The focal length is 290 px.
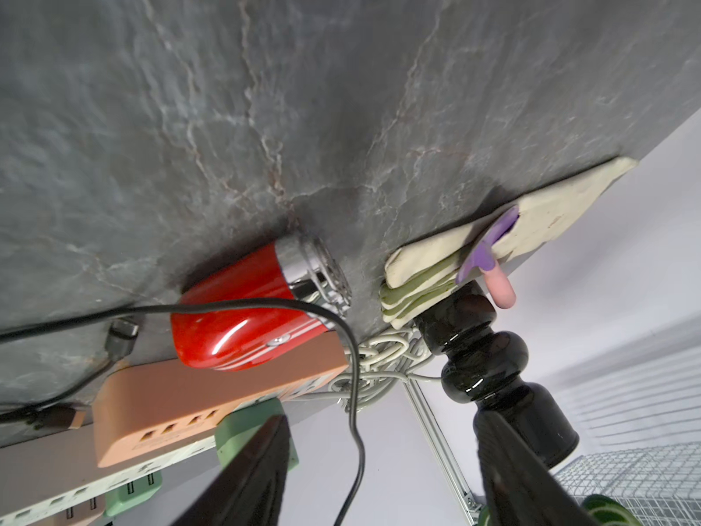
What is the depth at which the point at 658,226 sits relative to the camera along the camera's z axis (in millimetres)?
312

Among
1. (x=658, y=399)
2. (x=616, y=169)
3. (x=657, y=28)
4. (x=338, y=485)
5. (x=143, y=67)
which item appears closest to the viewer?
(x=143, y=67)

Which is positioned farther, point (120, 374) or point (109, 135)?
point (120, 374)

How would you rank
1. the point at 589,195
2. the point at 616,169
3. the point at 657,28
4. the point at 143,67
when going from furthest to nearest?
the point at 589,195
the point at 616,169
the point at 657,28
the point at 143,67

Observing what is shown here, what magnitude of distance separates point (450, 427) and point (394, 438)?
6.10 inches

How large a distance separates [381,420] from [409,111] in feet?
2.81

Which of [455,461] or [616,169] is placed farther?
[455,461]

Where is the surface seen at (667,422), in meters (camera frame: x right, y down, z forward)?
(0.417, 0.197, 0.352)

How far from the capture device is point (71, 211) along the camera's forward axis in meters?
0.08

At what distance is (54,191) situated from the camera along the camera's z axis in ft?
0.26

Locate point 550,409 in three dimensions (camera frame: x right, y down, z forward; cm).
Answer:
(19.4, 13.3, 27.0)

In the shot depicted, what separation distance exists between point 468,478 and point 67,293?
945 mm

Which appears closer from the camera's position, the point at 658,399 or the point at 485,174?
the point at 485,174

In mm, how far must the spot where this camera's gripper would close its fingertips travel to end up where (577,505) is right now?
56

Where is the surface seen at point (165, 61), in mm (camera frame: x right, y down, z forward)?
(-38, -40, 65)

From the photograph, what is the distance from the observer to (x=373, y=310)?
27.0 cm

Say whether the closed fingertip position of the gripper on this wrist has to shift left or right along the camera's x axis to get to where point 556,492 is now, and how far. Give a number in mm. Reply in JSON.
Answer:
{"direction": "right", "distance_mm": 30}

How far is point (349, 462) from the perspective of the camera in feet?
2.49

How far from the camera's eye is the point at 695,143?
0.27 m

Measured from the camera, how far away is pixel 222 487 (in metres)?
0.07

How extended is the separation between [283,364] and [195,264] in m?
0.12

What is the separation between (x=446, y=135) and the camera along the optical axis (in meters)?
0.12

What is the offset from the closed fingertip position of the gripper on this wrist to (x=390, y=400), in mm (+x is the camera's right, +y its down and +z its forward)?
(111, 322, 754)

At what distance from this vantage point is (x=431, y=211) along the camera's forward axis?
6.59 inches

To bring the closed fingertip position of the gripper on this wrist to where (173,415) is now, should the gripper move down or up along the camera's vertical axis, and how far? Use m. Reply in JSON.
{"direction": "down", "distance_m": 0.022}

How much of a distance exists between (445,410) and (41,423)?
2.655ft

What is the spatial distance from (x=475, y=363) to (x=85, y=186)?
0.31m
